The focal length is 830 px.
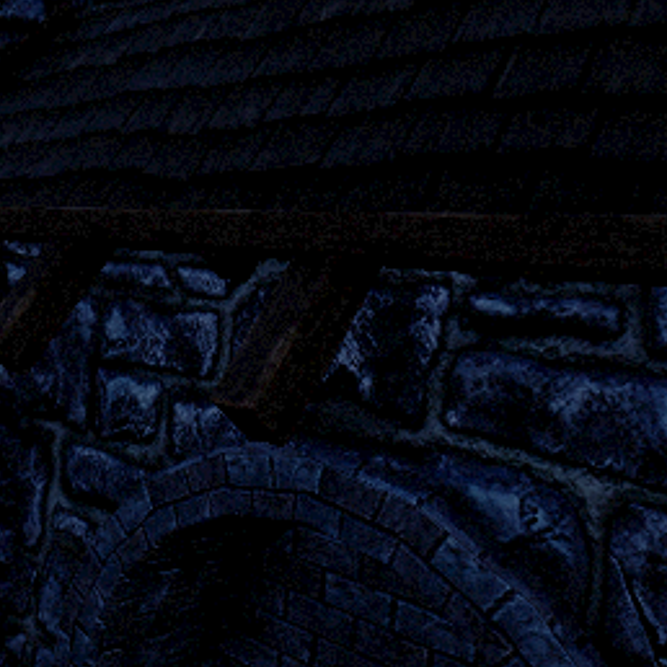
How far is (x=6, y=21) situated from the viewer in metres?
4.90

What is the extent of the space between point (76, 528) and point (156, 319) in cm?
132

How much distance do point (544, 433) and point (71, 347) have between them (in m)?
2.84

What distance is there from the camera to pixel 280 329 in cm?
222

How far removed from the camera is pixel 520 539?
3002mm

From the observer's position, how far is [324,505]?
11.2ft

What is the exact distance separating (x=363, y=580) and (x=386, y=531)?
4.87 ft

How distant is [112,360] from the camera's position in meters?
4.44

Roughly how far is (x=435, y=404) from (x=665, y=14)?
156 cm

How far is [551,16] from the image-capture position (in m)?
2.43

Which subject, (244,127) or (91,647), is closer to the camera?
(244,127)

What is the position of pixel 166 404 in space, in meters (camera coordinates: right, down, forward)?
(-0.87, 0.36, 4.15)

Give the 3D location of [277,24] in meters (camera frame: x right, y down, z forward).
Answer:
(-0.23, -1.23, 3.24)

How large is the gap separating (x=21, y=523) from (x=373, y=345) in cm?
276

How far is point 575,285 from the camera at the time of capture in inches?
115

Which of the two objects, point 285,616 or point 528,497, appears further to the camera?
point 285,616

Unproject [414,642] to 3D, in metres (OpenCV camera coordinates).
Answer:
(0.39, 1.57, 4.38)

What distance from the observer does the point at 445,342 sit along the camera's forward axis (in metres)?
3.22

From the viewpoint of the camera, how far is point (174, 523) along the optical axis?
3.94m

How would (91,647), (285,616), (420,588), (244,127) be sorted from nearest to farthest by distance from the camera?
(244,127)
(420,588)
(91,647)
(285,616)

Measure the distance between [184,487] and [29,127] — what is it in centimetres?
191

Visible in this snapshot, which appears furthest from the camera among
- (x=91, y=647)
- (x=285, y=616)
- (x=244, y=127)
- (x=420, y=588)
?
(x=285, y=616)
